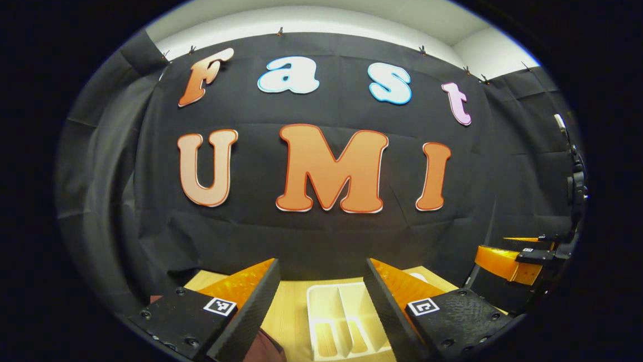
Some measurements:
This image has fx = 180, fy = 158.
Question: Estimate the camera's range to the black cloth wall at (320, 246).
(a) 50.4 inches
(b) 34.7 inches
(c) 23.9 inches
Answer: c

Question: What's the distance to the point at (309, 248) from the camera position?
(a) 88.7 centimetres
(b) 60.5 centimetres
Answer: b

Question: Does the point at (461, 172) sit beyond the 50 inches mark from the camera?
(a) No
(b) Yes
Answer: a

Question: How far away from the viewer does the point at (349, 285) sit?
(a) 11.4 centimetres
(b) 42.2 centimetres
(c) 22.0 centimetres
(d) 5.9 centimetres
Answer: b

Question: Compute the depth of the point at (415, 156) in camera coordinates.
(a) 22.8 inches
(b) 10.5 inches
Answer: a

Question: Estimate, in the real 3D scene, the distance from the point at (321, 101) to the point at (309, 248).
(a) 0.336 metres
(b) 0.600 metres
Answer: b

